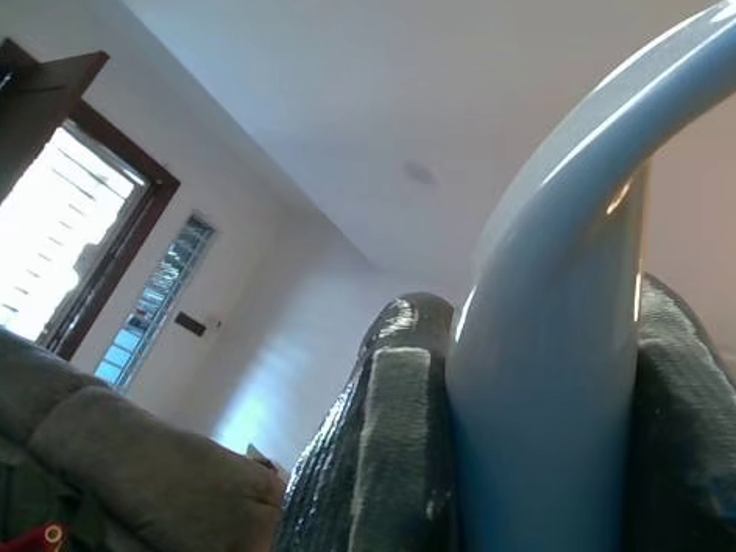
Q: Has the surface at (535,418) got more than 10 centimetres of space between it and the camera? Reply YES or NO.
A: NO
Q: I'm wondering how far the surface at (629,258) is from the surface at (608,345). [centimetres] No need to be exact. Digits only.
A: 1
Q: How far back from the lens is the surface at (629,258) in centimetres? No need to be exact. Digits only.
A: 6
